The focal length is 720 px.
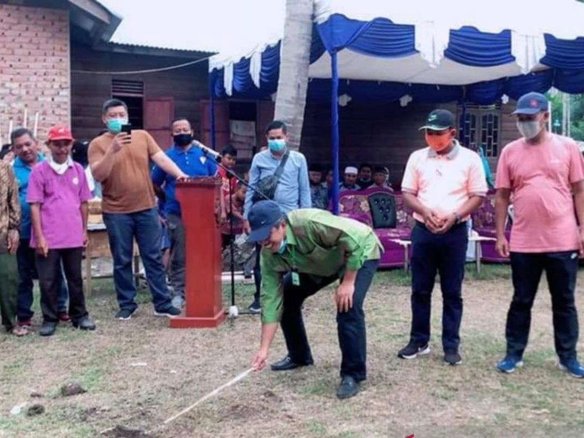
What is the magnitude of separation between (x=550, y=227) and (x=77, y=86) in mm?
9509

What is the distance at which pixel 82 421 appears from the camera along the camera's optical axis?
154 inches

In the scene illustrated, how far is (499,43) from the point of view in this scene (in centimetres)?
831

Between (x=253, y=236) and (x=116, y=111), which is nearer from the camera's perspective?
(x=253, y=236)

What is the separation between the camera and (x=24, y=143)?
6081mm

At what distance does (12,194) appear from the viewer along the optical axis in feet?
19.1

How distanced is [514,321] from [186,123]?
3.43 meters

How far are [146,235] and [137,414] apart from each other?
2.43m

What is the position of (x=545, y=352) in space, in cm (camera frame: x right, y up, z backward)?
(183, -96, -520)

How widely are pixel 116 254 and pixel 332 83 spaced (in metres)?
3.32

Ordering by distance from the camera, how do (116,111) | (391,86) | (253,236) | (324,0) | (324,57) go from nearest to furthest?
(253,236)
(116,111)
(324,0)
(324,57)
(391,86)

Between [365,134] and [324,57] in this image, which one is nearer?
[324,57]

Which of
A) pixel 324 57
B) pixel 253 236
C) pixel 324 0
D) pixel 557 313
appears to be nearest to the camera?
pixel 253 236

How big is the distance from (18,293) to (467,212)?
379 cm

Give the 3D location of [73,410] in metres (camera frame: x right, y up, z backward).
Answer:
(-1.24, -1.09, -4.08)

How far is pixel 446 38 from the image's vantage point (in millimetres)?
7865

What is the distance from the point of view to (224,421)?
3848 mm

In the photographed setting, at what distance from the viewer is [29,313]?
6.14m

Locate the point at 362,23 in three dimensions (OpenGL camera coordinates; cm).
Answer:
(74, 206, -757)

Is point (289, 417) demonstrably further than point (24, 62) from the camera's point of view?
No

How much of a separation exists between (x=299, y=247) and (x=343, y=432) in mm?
1014

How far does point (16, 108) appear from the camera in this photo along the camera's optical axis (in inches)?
404

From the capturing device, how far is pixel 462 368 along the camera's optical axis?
478 cm
